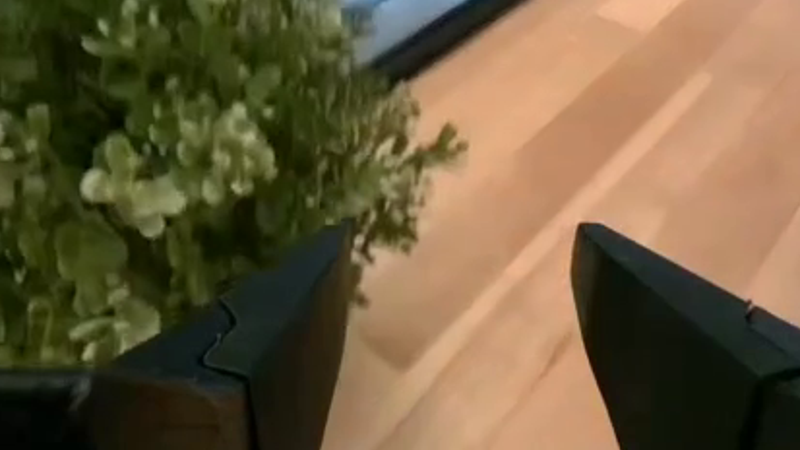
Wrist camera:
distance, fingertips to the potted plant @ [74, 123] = 0.117 metres
